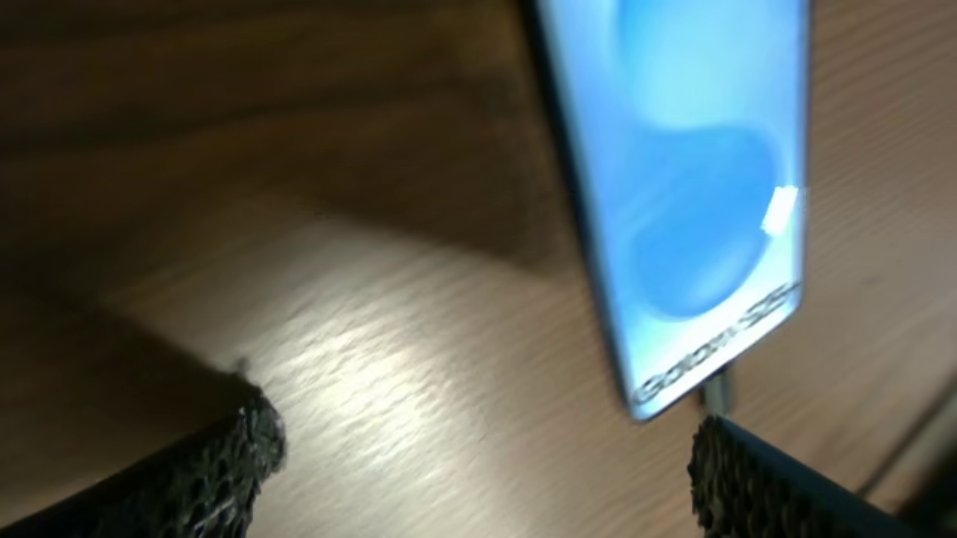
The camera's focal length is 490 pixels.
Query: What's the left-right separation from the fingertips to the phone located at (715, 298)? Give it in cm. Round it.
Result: Just about 7 cm right.
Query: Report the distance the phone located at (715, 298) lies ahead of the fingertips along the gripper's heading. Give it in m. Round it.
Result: Roughly 0.06 m ahead of the tips.
